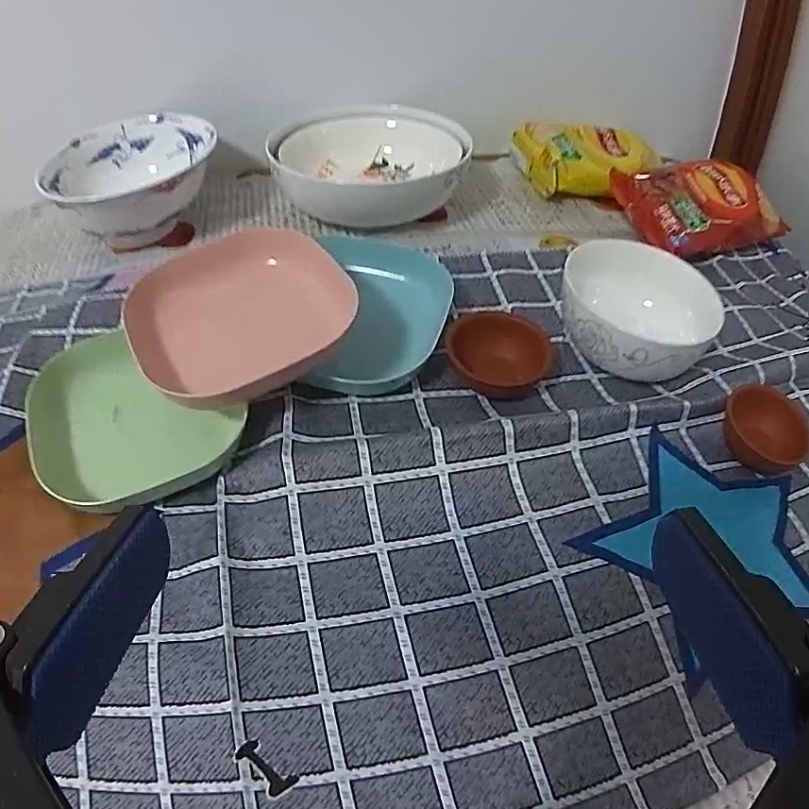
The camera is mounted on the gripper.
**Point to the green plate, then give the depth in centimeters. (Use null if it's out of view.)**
(121,422), 35 centimetres

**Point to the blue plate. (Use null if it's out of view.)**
(390,308)

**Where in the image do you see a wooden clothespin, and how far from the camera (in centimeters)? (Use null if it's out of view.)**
null

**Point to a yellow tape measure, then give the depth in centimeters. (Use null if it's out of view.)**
null

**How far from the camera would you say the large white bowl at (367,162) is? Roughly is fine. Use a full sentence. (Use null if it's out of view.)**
The range from the camera to the large white bowl at (367,162) is 60 centimetres.

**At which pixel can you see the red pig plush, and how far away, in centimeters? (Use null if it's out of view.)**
null

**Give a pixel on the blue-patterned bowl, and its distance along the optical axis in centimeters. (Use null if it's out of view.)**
(127,172), 54 centimetres

